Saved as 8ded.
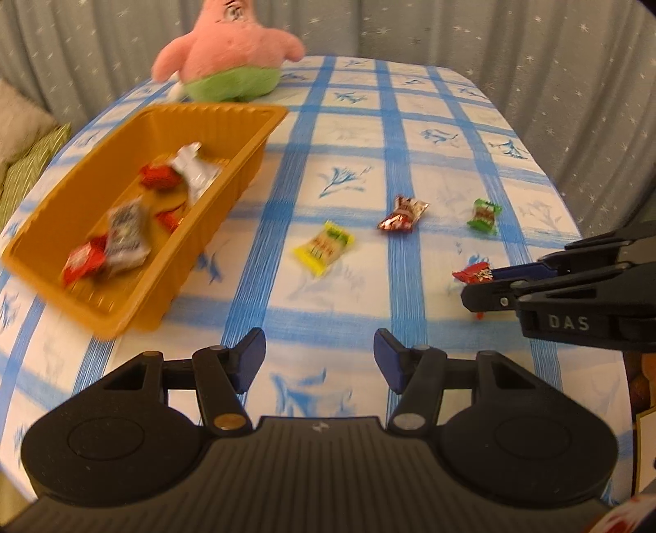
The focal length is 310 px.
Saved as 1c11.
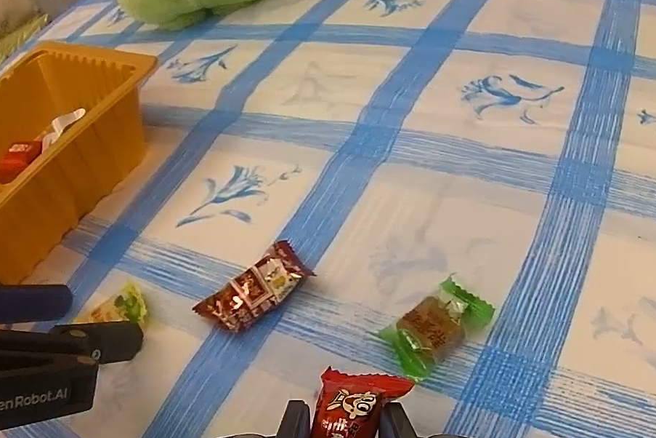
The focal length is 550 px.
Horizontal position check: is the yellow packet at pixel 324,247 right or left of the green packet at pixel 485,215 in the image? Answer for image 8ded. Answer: left
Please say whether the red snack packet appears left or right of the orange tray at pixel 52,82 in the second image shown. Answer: right
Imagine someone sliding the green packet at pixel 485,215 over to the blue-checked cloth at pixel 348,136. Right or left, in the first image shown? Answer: left
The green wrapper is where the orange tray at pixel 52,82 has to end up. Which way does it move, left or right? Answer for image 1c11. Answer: right
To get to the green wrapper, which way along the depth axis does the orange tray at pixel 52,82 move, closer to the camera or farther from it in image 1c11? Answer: closer
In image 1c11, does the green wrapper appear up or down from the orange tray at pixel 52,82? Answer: down
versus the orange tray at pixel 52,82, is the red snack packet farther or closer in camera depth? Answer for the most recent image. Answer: closer
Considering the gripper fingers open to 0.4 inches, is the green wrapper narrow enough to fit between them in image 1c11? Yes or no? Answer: no
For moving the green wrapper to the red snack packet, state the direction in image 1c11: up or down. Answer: down
